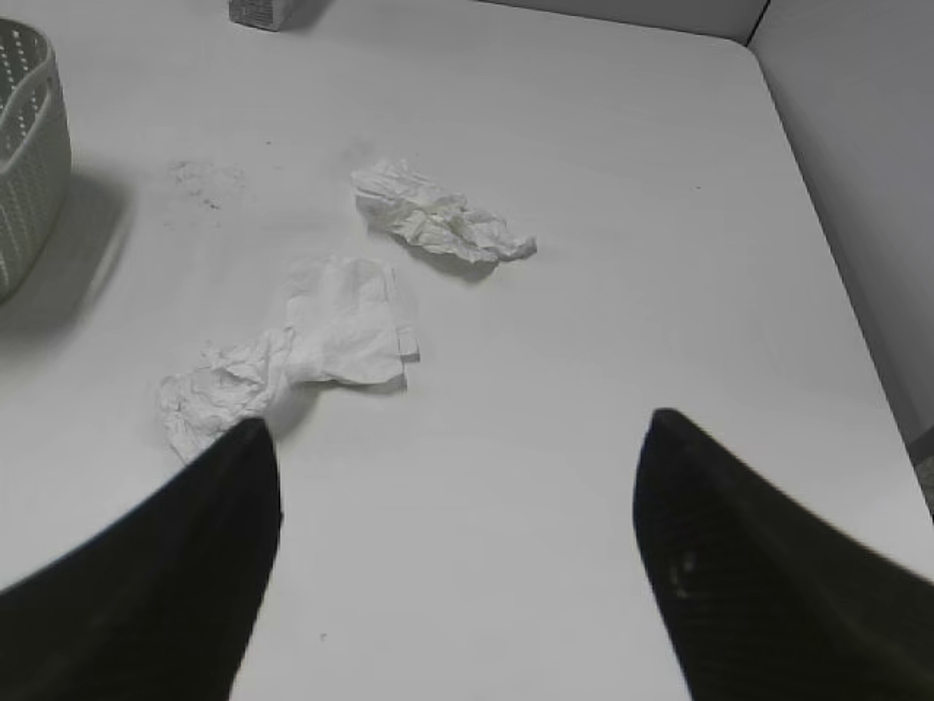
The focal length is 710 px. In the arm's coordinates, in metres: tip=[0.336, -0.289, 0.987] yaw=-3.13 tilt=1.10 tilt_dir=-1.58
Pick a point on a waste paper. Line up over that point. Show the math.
Waste paper: pixel (339, 338)
Where the gripper would land: below the picture
Error right in the picture ≈ -0.054 m
Error up in the picture ≈ 0.176 m
Picture right, in the arm's axes = (cos(yaw), sin(yaw)) = (cos(-3.13), sin(-3.13)) = (-1.000, -0.012)
Picture up, in the arm's axes = (-sin(yaw), cos(yaw)) = (0.012, -1.000)
Move = error right × picture right + error up × picture up = -0.054 × (-1.000, -0.012) + 0.176 × (0.012, -1.000) = (0.056, -0.175) m
Goal = tip + move = (0.336, -0.289) + (0.056, -0.175) = (0.392, -0.464) m
Length of the move = √(0.056² + (-0.175)²) = 0.184 m
Lined up to begin with (within 0.02 m)? 0.184 ≥ 0.02, so no
